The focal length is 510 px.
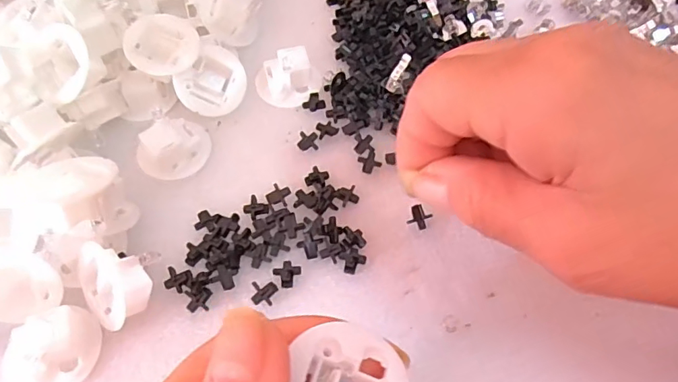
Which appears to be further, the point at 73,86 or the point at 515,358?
the point at 73,86

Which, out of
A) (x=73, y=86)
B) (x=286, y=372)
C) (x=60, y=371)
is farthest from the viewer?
(x=73, y=86)

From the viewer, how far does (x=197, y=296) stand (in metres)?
0.197

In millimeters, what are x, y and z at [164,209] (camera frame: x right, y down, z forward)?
(-75, 8, 220)

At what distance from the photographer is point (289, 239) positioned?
8.29 inches

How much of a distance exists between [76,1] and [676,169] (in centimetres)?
23.7

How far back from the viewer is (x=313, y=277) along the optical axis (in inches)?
8.06

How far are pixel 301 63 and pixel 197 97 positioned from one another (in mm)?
52

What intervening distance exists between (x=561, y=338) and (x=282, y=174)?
0.130m

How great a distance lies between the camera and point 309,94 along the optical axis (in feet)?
0.827

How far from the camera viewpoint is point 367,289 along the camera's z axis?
20.3 cm

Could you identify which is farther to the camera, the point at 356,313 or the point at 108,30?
the point at 108,30

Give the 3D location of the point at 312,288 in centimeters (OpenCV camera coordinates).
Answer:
(-1.1, 3.9, 20.3)

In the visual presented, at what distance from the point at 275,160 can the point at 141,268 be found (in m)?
0.074

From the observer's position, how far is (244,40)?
0.272 meters

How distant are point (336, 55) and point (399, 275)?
0.408ft

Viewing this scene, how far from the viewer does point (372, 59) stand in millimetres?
261

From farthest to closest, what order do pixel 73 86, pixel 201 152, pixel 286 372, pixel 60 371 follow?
pixel 201 152 → pixel 73 86 → pixel 60 371 → pixel 286 372

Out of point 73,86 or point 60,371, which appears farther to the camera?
point 73,86

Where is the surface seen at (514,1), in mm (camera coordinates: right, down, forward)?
(100, -108, 292)

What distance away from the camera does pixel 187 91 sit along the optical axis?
0.238m

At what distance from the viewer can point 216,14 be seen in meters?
0.263

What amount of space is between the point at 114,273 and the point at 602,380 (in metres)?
0.179
